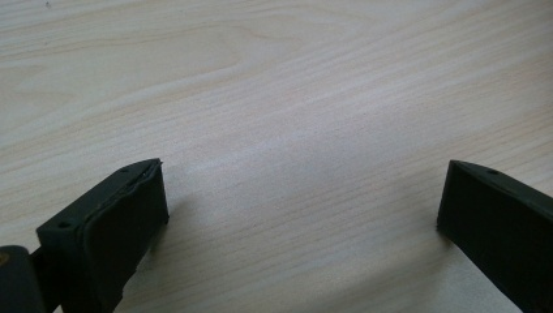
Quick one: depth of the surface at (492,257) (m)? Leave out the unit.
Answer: 0.068
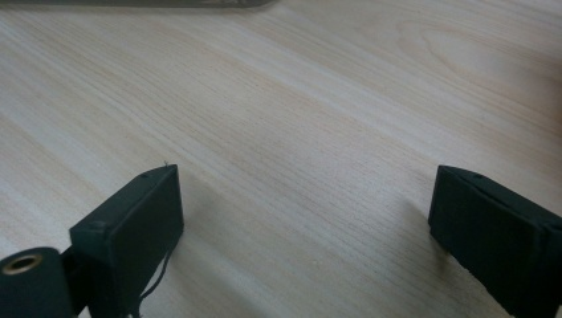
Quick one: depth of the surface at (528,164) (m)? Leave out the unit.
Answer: 0.111
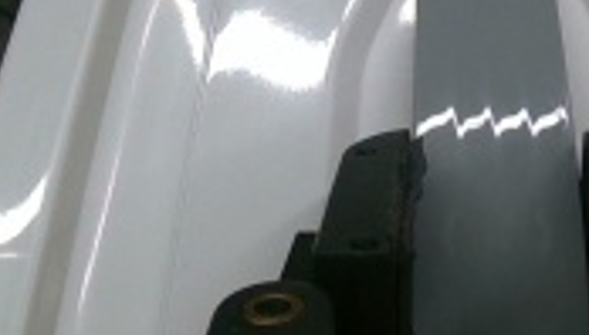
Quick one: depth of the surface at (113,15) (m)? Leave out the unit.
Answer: 0.145
